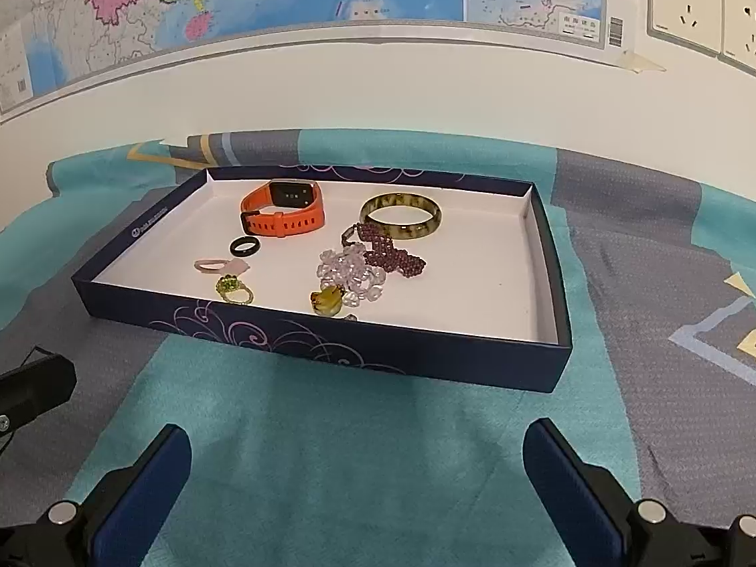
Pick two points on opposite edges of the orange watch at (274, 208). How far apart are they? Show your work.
Physical span ≈ 6.2 cm
Endpoints: (241, 213), (322, 203)
Apparent span = √((322 - 241)² + (213 - 203)²) = 82 px
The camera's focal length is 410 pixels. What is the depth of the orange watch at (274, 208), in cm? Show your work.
Depth = focal length · physical span / apparent span = 410 · 6.2 / 82 = 31.0 cm
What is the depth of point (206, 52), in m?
0.364
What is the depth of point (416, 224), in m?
0.283
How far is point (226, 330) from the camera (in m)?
0.210
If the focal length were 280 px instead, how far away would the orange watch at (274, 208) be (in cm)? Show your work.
Depth = focal length · physical span / apparent span = 280 · 6.2 / 82 = 21.2 cm
